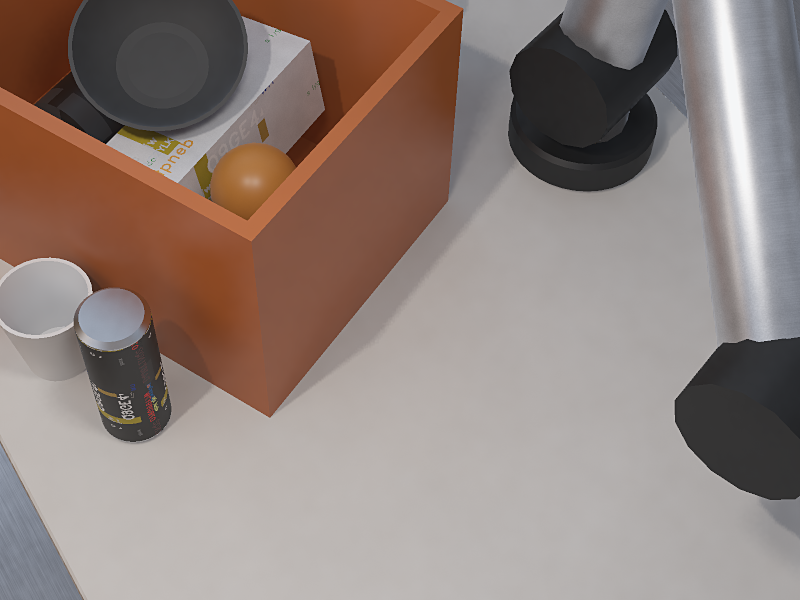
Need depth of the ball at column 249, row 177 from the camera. The camera is 0.982 m from the ball at column 249, row 177.
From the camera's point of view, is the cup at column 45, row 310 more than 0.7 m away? Yes
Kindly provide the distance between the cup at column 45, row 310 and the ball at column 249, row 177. approx 0.219 m
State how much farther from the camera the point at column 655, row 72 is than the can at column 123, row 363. The point at column 655, row 72 is farther by 0.192 m.
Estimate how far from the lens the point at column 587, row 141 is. I'd estimate 1.142 m.
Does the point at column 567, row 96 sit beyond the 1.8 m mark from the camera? No
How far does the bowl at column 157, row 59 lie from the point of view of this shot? The bowl at column 157, row 59 sits about 1.041 m away.
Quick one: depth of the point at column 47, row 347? Somewhere near 1.019 m.
